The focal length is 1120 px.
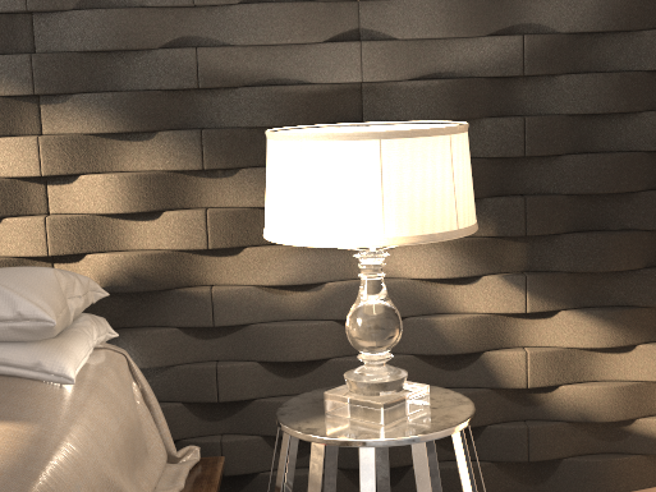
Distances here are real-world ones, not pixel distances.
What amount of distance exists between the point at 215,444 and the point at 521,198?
1004 mm

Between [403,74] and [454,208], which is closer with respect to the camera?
[454,208]

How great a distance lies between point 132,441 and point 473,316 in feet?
3.04

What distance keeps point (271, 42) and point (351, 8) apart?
22 cm

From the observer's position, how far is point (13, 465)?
1927 mm

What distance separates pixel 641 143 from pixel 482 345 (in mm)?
647

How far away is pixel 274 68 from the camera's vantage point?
280cm

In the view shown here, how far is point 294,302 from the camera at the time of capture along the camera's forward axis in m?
2.89

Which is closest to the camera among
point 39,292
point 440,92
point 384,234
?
point 384,234

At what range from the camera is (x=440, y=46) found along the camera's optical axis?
2798mm

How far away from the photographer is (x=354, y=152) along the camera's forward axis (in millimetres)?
2209

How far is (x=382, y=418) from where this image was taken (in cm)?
239

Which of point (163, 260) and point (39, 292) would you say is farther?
point (163, 260)

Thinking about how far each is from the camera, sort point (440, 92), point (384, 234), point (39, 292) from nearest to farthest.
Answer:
point (384, 234) → point (39, 292) → point (440, 92)

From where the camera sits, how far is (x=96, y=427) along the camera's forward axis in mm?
2280

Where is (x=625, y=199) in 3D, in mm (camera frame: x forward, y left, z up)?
(2852, -757, 116)

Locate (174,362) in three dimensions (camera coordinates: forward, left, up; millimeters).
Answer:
(2882, 393, -299)

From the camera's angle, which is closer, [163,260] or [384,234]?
[384,234]

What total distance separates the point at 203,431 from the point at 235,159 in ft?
2.36

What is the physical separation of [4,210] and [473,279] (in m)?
1.19

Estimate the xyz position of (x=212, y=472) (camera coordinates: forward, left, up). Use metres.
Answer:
(2.77, 0.28, -0.56)

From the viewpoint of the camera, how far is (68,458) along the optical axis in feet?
6.78

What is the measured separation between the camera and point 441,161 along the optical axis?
88.9 inches
